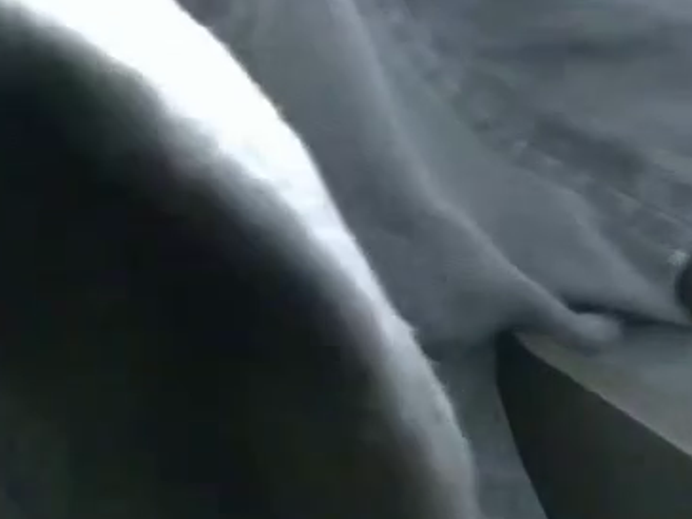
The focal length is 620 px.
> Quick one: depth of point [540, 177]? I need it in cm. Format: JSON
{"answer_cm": 12.5}
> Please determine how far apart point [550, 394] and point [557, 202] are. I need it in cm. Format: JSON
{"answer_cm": 4.6}
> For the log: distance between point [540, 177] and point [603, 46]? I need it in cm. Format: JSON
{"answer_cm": 2.8}
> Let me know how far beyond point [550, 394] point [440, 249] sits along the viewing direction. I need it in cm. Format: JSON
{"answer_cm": 2.1}
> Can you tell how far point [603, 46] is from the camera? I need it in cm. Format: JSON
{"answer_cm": 12.4}
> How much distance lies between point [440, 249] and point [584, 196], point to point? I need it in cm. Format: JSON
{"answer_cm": 3.4}
